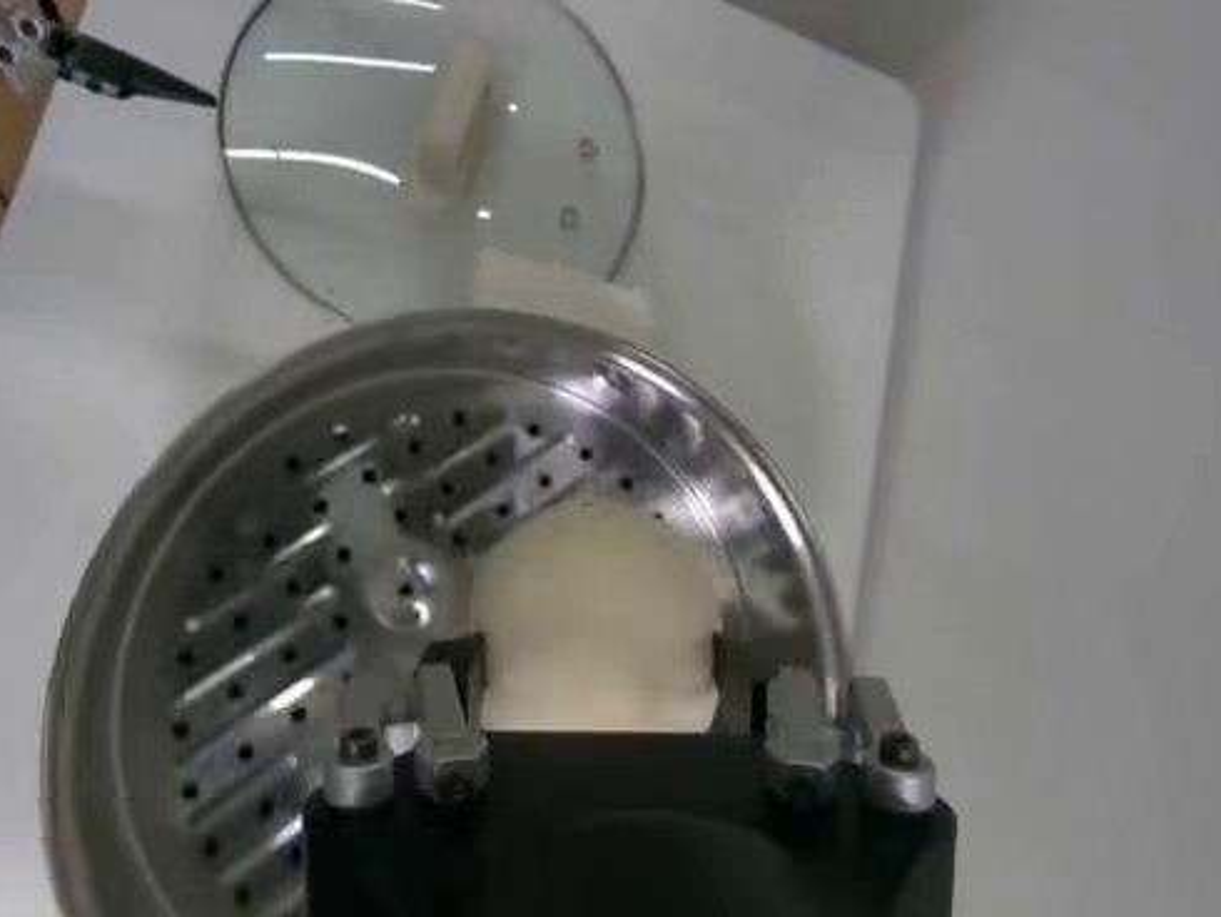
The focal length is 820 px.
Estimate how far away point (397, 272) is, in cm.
52.2
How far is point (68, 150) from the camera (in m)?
0.482
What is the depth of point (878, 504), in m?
0.599
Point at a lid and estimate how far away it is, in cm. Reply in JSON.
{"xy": [350, 71], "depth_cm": 53.3}
